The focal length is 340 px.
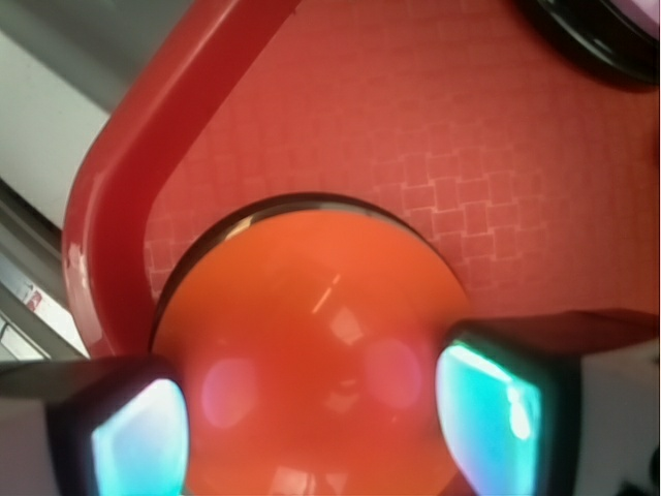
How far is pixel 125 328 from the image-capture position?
0.097 m

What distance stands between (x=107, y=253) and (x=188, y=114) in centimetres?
4.7

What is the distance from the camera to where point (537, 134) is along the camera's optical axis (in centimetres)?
9.9

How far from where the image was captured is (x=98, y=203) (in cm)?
9.3

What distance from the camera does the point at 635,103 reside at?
0.096 meters

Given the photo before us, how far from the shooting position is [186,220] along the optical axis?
10.6 cm

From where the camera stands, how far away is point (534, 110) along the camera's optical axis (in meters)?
0.098

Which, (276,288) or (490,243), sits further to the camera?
(490,243)

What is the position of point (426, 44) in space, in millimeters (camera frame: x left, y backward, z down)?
(-34, -99, -62)

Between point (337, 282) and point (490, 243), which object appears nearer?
point (337, 282)

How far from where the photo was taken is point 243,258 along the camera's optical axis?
0.250 ft

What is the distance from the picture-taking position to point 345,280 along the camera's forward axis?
7.7 cm

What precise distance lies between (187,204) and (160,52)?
0.143 ft

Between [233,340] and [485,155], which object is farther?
[485,155]

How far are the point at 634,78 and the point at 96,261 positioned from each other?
6.66 inches

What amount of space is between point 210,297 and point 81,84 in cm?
9.0

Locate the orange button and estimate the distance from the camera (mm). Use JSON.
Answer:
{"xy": [310, 309], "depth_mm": 77}

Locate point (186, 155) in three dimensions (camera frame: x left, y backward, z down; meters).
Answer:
(0.040, -0.105, -0.030)
